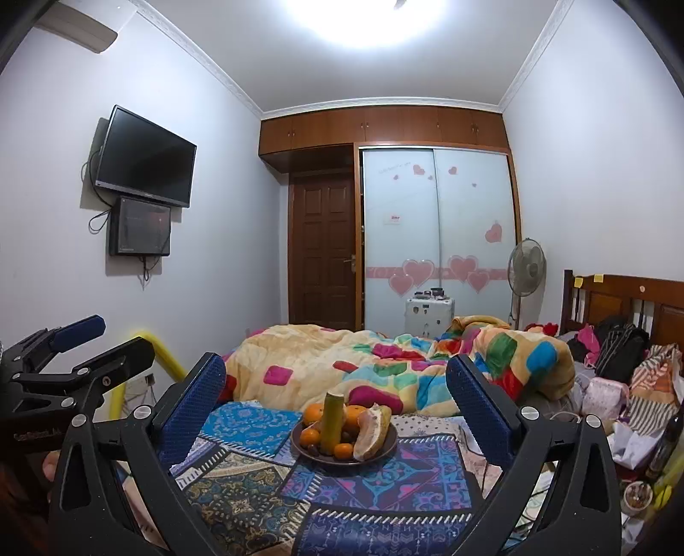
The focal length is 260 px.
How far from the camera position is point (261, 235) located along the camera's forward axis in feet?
8.792

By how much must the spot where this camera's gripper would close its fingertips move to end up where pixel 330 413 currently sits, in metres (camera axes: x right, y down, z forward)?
(-0.008, 0.180, 0.278)

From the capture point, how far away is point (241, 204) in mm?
2268

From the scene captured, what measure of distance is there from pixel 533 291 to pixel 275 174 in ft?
9.676

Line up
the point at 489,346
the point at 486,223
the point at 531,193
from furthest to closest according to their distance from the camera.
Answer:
the point at 486,223
the point at 531,193
the point at 489,346

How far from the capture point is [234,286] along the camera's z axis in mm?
2188

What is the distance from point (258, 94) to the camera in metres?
2.015

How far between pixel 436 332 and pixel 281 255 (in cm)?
205.2

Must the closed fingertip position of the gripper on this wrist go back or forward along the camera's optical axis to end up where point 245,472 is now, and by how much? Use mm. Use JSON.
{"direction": "forward", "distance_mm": 202}

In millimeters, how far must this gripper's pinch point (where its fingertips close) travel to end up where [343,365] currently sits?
813

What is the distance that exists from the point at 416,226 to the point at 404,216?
13.7cm

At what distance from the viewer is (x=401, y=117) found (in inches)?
84.41

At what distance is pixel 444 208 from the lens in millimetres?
2165

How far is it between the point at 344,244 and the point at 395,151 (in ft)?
3.964

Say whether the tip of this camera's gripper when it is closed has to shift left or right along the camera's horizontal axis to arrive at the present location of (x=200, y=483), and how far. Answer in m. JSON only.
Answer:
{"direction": "left", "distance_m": 0.205}

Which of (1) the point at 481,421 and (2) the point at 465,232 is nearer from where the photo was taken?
(1) the point at 481,421

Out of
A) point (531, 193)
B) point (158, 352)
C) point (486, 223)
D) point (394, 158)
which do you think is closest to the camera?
point (158, 352)

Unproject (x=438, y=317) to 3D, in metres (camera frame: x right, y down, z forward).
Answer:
(0.775, 0.253, 1.855)

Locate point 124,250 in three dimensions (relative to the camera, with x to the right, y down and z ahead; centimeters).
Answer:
(-103.7, -16.6, 99.9)

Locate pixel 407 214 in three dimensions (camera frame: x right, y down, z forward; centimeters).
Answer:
(65.4, -62.3, 226.0)

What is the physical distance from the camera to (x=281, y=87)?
1.945 m

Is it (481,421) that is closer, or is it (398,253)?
(481,421)

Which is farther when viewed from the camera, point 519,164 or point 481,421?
point 519,164

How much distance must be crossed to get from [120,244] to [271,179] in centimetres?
216.7

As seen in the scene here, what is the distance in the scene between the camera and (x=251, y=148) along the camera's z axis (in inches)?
91.74

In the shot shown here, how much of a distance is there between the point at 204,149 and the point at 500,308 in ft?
9.193

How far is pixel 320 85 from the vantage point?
1.946 m
